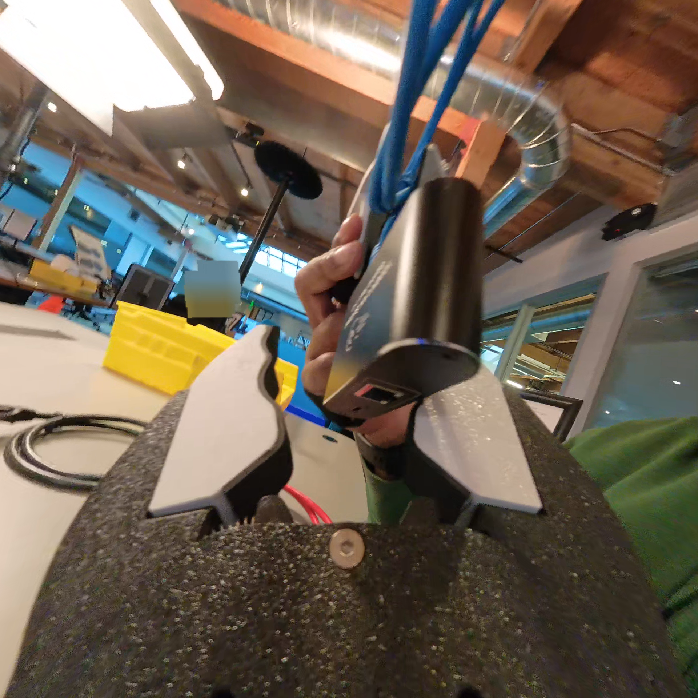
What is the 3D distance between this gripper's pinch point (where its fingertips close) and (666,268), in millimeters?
2710

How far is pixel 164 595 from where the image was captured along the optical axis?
0.145ft

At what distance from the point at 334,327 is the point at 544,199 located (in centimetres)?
384.6

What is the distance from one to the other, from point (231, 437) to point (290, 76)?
3002mm

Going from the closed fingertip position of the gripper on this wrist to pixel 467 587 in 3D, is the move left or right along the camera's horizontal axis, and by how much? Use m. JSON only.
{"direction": "right", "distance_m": 0.019}

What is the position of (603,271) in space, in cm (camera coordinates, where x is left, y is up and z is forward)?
(-190.3, 57.8, 219.1)

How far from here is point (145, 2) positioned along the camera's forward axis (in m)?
0.405

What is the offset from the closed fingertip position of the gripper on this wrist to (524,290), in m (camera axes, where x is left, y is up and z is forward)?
(-1.913, 0.631, 3.055)

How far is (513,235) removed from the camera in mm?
3780

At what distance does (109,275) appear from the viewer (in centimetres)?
260.5

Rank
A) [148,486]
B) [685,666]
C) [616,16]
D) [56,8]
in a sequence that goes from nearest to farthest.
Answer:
[148,486] → [685,666] → [56,8] → [616,16]

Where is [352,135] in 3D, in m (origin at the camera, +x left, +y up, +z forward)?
(-0.027, 1.643, 2.249)

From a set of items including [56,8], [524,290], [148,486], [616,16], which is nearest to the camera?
[148,486]

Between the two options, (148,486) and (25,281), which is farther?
(25,281)

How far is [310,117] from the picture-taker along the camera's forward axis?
88.70 inches

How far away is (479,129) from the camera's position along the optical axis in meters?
1.918

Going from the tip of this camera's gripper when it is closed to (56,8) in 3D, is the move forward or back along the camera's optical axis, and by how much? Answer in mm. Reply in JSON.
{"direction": "forward", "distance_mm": 309}

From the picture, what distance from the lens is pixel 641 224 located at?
6.385ft

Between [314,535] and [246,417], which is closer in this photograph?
[314,535]

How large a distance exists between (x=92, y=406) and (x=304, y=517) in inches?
10.34

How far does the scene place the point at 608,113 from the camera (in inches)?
76.92

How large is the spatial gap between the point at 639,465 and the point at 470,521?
31.2 cm

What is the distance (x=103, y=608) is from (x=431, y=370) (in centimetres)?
7.1

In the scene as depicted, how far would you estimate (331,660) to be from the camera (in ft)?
0.126

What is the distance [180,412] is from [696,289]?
2648 mm

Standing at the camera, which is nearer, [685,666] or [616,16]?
[685,666]

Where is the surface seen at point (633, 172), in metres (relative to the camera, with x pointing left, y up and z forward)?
(-1.890, 1.175, 1.946)
